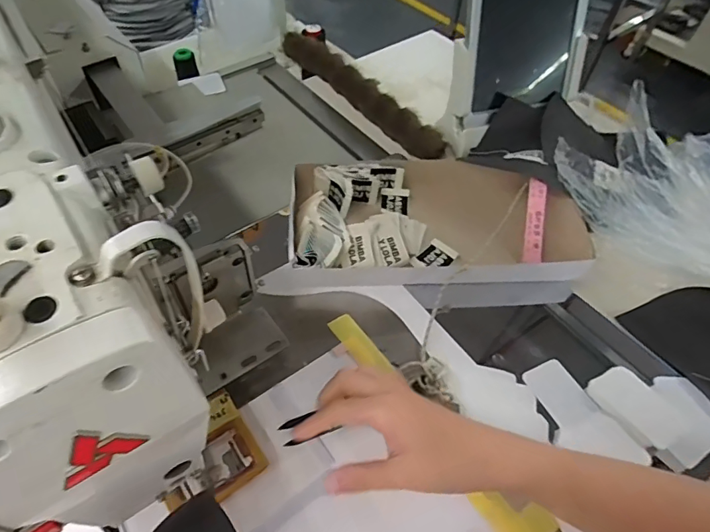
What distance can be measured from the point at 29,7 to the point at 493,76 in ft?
2.153

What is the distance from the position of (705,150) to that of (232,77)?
0.638 meters

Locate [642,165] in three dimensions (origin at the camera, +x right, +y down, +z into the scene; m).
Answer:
(0.324, -0.115, 0.565)

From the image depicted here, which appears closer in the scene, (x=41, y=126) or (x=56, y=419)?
(x=56, y=419)

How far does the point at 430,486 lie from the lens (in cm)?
31.4

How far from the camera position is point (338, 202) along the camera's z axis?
0.552 metres

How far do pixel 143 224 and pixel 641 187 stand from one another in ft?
1.826

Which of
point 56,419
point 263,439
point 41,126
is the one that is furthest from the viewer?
point 263,439

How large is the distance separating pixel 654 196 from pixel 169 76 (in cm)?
81.1

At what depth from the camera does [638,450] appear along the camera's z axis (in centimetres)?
41.9

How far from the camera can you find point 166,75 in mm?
879

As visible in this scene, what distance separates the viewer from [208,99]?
2.261 ft

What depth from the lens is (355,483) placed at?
1.023ft

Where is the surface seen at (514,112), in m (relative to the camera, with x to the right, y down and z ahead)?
(0.197, -0.192, 0.605)

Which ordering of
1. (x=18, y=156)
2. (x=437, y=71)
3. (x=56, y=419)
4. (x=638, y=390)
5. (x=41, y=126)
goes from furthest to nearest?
1. (x=437, y=71)
2. (x=638, y=390)
3. (x=41, y=126)
4. (x=18, y=156)
5. (x=56, y=419)

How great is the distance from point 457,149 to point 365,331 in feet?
1.016

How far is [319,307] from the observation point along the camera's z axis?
473mm

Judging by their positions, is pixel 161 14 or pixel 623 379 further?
pixel 161 14

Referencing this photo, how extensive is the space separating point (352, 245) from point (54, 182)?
0.323 m

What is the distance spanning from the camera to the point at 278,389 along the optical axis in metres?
0.423

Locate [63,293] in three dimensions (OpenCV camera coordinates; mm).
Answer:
(-116, 11, 177)

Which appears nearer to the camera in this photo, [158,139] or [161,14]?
[158,139]

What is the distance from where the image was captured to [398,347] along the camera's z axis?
45.9cm
